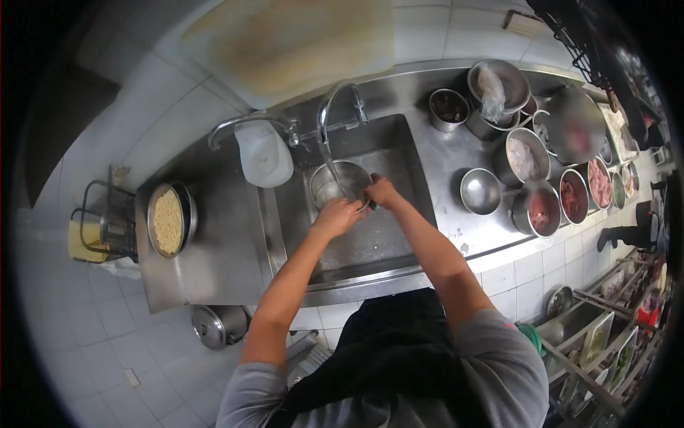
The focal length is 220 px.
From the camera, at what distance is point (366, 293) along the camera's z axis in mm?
603

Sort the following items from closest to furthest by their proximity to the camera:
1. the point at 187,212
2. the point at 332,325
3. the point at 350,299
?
the point at 350,299, the point at 187,212, the point at 332,325

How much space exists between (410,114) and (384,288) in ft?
1.744

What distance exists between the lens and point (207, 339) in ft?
3.668

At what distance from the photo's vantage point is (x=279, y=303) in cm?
37.5

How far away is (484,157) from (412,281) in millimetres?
442

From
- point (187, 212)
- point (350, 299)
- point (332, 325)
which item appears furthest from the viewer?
point (332, 325)

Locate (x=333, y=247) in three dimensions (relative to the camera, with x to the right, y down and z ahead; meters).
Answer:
(-0.056, 0.100, 0.970)

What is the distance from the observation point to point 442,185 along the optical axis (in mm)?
589

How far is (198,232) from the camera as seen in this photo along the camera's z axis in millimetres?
821

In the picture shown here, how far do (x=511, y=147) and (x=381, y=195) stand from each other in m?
0.438

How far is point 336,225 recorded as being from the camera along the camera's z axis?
0.504m

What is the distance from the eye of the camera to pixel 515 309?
3.528 feet

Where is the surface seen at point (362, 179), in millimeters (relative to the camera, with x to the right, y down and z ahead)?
(48, -135, 631)

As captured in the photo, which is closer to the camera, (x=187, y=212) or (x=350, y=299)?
(x=350, y=299)

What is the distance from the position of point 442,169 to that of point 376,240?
1.423ft

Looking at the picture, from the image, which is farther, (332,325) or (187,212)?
(332,325)

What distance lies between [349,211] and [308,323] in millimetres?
1290

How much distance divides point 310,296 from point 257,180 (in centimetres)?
37.9

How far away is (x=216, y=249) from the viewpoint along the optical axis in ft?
2.632

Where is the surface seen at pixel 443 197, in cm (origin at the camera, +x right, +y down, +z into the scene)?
(28.4, -8.0, 59.1)

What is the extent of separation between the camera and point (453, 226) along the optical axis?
58.2 centimetres
